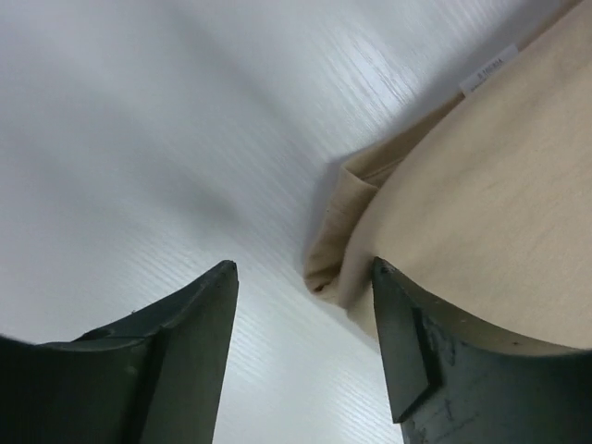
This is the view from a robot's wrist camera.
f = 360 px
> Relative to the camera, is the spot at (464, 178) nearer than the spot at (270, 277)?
Yes.
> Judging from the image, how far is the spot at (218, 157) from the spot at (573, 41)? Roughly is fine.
15 cm.
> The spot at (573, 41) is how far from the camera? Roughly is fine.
15 cm.
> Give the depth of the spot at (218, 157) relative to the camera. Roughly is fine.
16 cm.
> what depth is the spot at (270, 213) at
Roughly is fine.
17 cm.
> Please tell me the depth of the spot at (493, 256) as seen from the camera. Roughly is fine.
17 cm.
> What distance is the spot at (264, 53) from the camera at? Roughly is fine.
15 cm.
